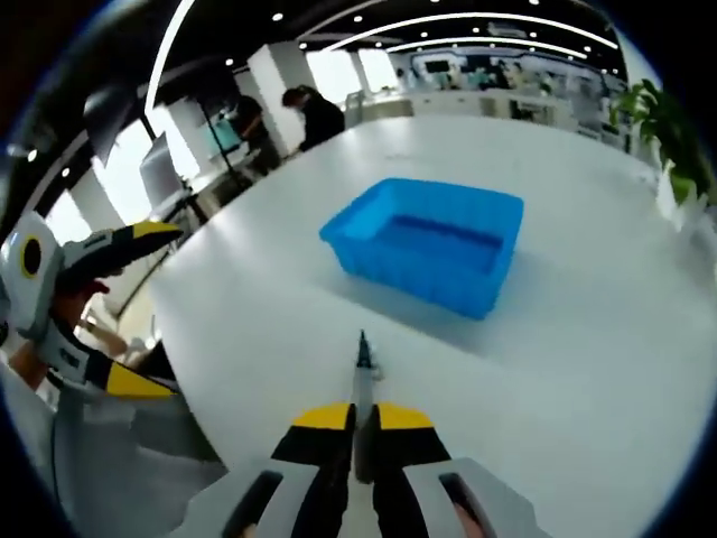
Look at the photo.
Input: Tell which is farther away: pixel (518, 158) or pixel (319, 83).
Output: Pixel (319, 83)
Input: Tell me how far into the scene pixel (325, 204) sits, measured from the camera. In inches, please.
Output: Approx. 16.0 inches
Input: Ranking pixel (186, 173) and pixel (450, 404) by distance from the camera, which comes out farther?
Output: Pixel (186, 173)
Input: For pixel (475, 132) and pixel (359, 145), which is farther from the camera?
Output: Pixel (359, 145)
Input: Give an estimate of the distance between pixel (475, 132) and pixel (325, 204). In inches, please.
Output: Approx. 20.0 inches
